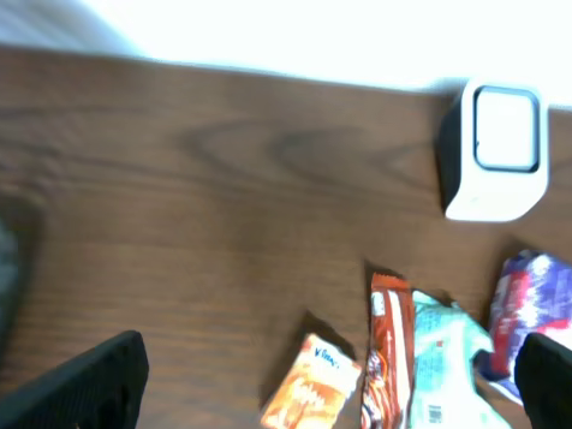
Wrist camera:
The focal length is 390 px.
Do the fingers need to come up or go down in the wrist cam's view to aim at the teal packet at pixel (450, 409)? Reply in plain English.
Down, in the camera frame.

Before approaching the brown snack bar at pixel (388, 386), how far must I move horizontally and vertically to be lined up in centimeters? Reply in plain English.
The move is 4.8cm to the right and 18.4cm down.

By how much should the gripper move forward to bring its tips level with the brown snack bar at pixel (388, 386) in centimeters? Reply in plain English.
The brown snack bar at pixel (388, 386): 14.8cm.

How far forward along the approach axis does the teal packet at pixel (450, 409) sit relative to the gripper's fingertips in centimeters? Reply in plain English.
13.2cm ahead.

how far left or right do the fingers have to go to be in line with the teal packet at pixel (450, 409)
Report lengths in centimeters. Reply in plain English.
It comes to 9.4cm to the right.

